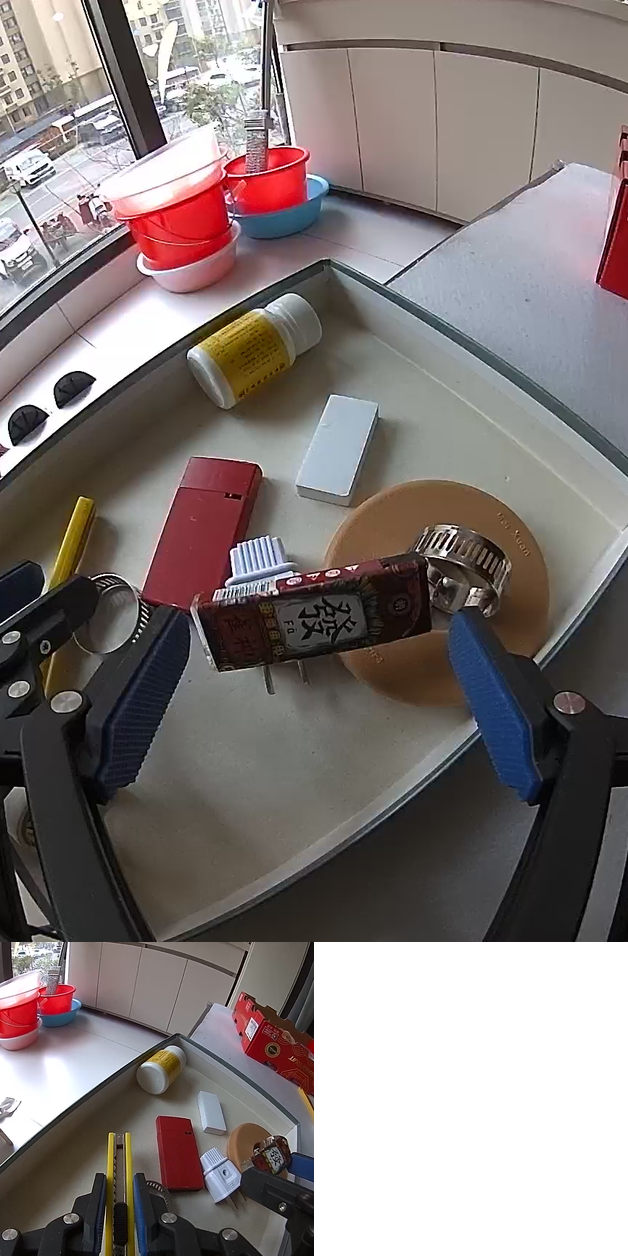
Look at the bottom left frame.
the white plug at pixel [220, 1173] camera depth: 151 mm.
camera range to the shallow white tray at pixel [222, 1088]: 264 mm.
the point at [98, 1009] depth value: 1413 mm.
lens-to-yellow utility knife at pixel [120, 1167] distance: 121 mm.
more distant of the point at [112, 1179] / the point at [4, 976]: The point at [4, 976].
